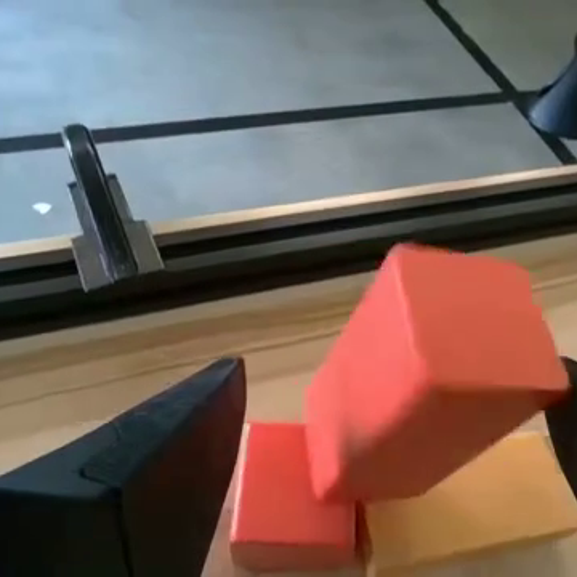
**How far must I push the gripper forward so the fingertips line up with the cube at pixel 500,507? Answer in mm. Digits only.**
22

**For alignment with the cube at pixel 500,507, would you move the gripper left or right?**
right

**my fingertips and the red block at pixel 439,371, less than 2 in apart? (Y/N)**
Y

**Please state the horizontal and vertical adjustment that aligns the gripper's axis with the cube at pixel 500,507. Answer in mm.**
32 right and 53 down

